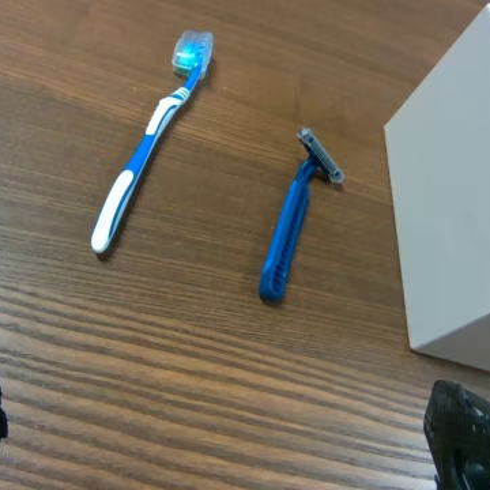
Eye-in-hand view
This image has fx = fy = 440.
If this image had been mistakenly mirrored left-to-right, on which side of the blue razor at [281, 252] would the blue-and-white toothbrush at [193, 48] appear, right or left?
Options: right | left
right
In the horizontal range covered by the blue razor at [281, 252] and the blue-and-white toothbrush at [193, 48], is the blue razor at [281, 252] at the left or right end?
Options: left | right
right
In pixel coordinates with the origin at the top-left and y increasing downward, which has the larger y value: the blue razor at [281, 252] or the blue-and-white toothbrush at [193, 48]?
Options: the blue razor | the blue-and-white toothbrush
the blue razor
